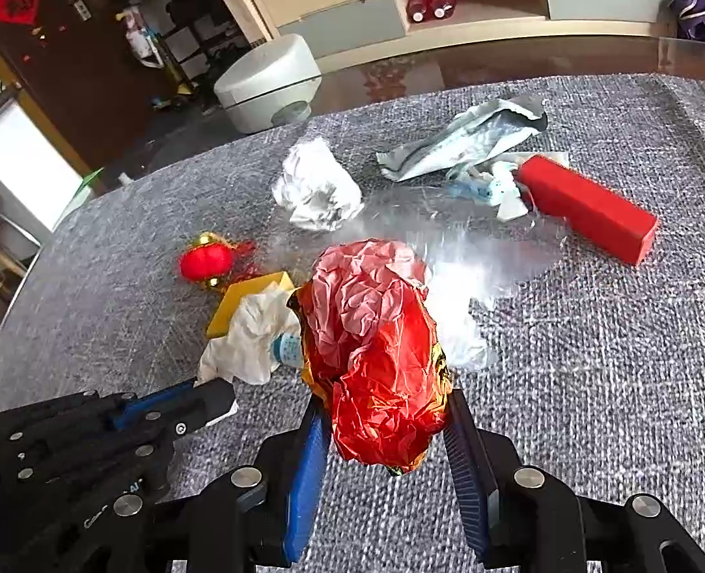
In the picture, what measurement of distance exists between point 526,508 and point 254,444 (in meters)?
0.15

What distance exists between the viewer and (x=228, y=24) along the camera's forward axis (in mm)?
1561

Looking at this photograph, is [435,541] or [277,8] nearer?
[435,541]

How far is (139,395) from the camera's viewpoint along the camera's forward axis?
234 millimetres

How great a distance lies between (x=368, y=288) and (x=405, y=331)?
0.02 meters

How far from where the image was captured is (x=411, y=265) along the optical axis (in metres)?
0.12

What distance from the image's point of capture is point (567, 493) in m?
0.07

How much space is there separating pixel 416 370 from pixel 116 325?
11.19 inches

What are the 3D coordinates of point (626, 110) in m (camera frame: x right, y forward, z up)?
(0.195, 0.221, 0.132)

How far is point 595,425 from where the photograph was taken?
13.0cm

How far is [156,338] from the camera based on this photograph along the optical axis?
25.9 centimetres

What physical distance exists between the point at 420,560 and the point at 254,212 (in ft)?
0.83

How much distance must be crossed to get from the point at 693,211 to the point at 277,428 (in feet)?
0.83

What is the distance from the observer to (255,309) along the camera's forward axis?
19.0 cm

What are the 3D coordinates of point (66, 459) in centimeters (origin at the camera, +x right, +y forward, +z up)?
(-10.4, 10.6, -5.9)

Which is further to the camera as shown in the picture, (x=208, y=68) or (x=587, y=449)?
(x=208, y=68)

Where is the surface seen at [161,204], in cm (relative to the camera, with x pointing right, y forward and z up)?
(-20.0, 38.0, 8.7)

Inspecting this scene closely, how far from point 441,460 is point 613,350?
0.286 feet

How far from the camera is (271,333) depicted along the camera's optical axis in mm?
183

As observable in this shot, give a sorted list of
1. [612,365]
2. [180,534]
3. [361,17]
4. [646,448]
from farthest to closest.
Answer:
[361,17]
[612,365]
[646,448]
[180,534]

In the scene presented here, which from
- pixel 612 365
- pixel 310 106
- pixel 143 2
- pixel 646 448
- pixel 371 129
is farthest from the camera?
pixel 143 2

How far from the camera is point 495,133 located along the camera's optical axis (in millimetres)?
221

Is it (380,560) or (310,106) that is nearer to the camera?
(380,560)
